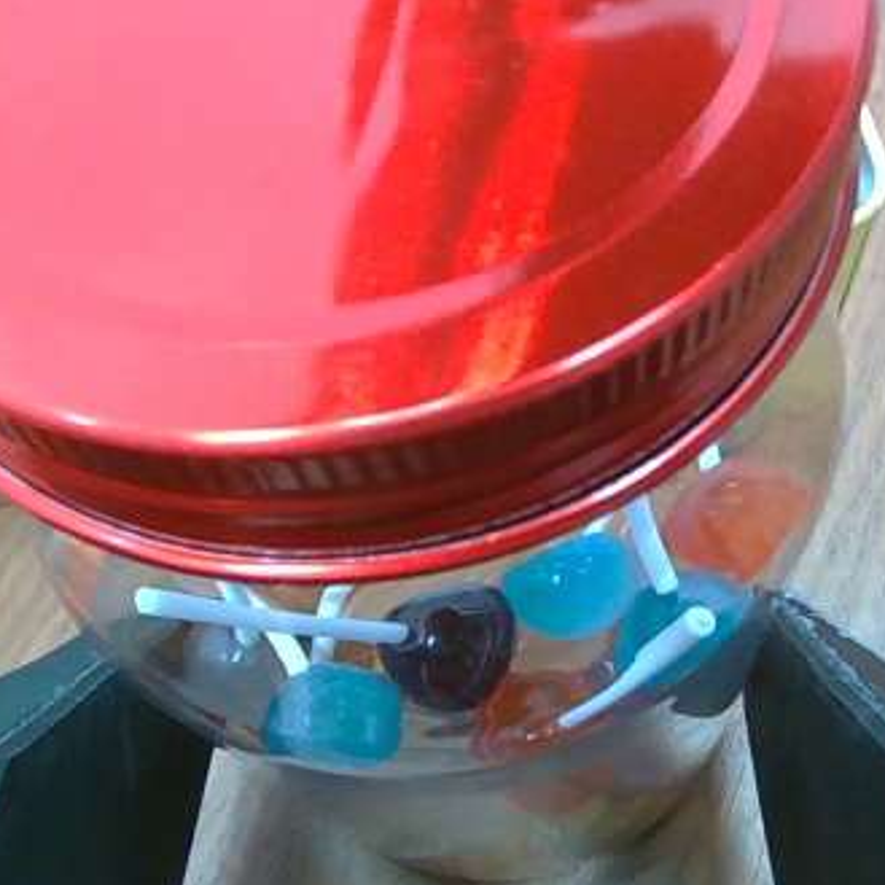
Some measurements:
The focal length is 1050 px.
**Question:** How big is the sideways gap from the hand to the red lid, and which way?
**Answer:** left: 0.3 cm

